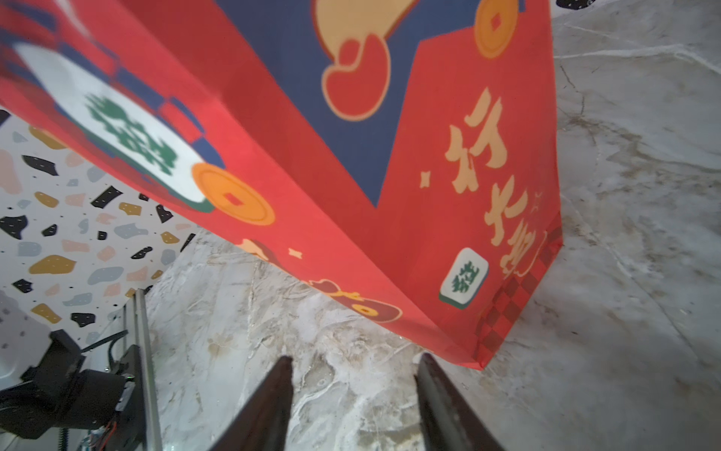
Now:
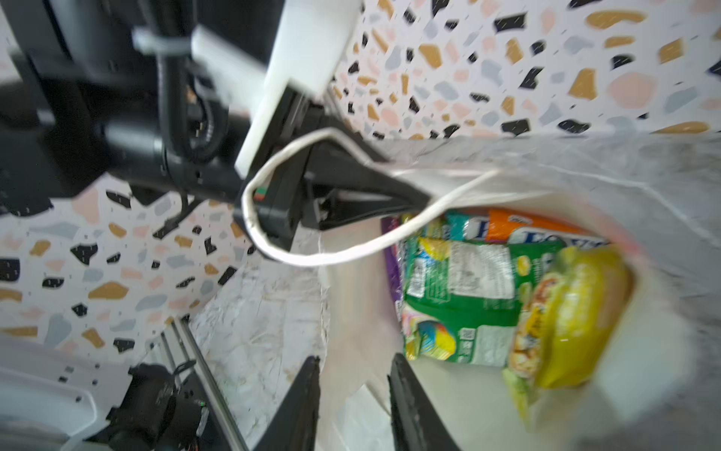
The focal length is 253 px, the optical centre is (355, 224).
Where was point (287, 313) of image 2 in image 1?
[224, 276]
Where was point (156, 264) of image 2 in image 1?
[102, 234]
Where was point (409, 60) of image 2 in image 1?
out of view
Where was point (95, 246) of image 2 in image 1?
[23, 218]
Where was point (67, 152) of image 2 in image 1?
moved
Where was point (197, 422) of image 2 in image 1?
[117, 396]
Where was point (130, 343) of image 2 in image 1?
[90, 317]
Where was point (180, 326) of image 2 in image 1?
[139, 298]
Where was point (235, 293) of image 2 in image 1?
[187, 260]
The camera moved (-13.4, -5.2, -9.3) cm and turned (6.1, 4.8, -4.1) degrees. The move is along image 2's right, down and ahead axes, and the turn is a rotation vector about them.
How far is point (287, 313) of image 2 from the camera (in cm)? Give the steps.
In image 1: (224, 276)
Lens distortion: small
Corrected for the turn = (224, 276) rotated by (-6.1, -4.8, 4.1) degrees = (187, 297)
Parallax in x = 187 − 287 = -100 px
Pixels from centre = 187 − 355 = -168 px
Depth = (focal length × move right − pixels from centre × move ahead) / parallax = (253 × (-13.4) − (-168) × (-9.3)) / (-100) = (-3390.2 − 1562.4) / (-100) = -4952.6 / (-100) = 49.5 cm
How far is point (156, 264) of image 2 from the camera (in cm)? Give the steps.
In image 1: (102, 234)
Lens distortion: small
Corrected for the turn = (102, 234) rotated by (-6.1, -4.8, 4.1) degrees = (53, 243)
Parallax in x = 53 − 156 = -103 px
Pixels from centre = 53 − 355 = -302 px
Depth = (focal length × move right − pixels from centre × move ahead) / parallax = (253 × (-13.4) − (-302) × (-9.3)) / (-103) = (-3390.2 − 2808.6) / (-103) = -6198.8 / (-103) = 60.2 cm
